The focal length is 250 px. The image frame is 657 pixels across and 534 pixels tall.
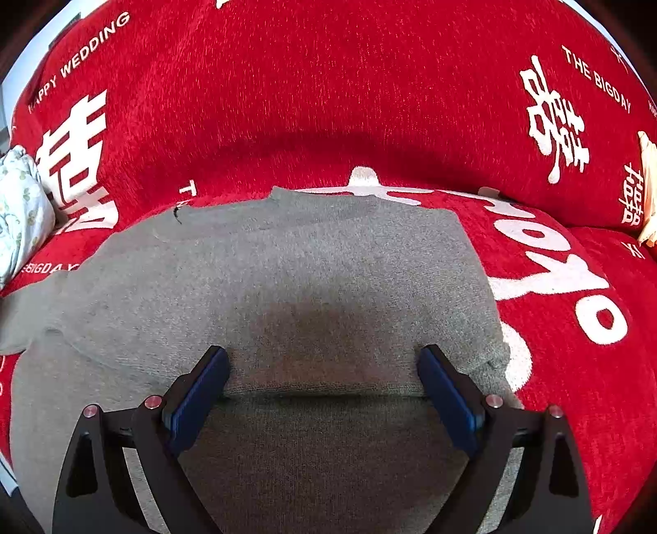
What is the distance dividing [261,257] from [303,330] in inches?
2.85

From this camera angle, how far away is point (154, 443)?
0.157 feet

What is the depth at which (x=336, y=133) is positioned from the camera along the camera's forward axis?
0.241 metres

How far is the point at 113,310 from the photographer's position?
14.8cm

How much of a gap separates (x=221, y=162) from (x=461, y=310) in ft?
1.028

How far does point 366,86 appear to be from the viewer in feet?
0.669

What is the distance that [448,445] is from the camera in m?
0.081

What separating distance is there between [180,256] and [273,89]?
20.3cm

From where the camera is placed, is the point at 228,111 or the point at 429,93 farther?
the point at 228,111

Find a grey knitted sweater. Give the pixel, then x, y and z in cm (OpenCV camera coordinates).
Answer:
[308, 267], at (-0.9, -0.8, 16.3)

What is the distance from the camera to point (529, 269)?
6.63 inches

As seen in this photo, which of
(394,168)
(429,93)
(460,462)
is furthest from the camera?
(394,168)

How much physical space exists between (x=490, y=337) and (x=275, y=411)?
0.107m

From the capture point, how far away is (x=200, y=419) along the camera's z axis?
0.251ft

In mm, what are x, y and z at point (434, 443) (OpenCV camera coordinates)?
(47, 69, 82)

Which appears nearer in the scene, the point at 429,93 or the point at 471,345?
the point at 471,345

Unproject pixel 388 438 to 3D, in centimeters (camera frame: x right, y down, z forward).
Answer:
(2.7, 6.6, 8.8)

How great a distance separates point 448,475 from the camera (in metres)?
0.071
